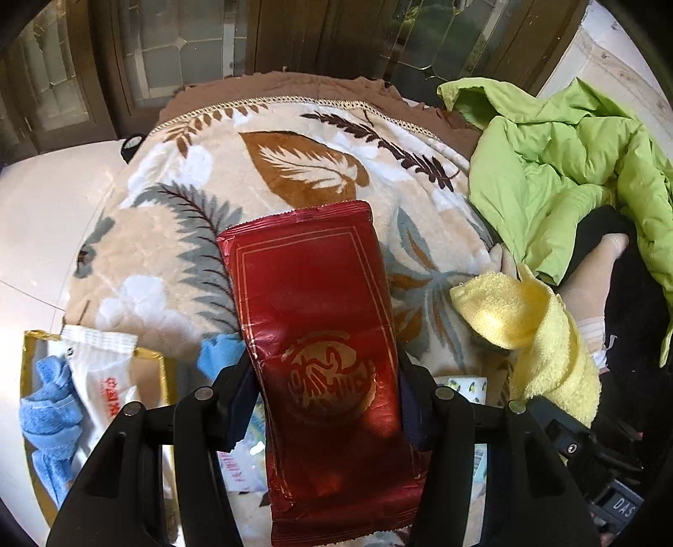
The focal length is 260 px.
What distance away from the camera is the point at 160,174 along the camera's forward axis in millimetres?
227

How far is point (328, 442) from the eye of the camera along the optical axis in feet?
0.284

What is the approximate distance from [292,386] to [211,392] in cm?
3.1

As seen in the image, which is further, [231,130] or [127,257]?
[231,130]

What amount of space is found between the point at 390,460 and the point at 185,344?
0.526ft

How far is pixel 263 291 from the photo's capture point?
0.100 m

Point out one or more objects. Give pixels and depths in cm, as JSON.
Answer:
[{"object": "leaf-print blanket", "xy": [176, 235], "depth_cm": 20.1}, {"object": "red foil packet", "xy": [316, 319], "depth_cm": 9.7}]

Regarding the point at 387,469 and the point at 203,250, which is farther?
the point at 203,250

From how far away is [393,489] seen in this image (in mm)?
81

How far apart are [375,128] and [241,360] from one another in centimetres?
35.0

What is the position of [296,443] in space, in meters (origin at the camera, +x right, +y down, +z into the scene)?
(-0.011, 0.066, 0.086)

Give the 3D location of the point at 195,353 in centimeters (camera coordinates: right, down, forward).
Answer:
(-9.6, 5.8, 17.1)

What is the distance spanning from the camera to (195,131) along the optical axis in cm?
25.8

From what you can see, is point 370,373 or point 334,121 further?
point 334,121

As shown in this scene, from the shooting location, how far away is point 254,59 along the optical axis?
1.943 feet

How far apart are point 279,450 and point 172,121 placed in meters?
0.402

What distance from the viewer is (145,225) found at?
20.1 cm

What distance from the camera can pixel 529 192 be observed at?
290 millimetres
